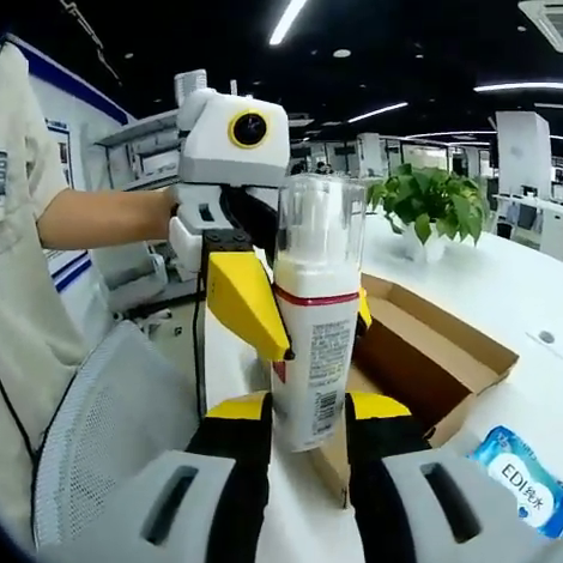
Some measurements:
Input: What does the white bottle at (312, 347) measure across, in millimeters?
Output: 26 mm.
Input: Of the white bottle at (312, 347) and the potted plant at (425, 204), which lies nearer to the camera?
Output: The white bottle.
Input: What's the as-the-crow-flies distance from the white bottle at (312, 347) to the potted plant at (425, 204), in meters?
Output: 0.635 m.
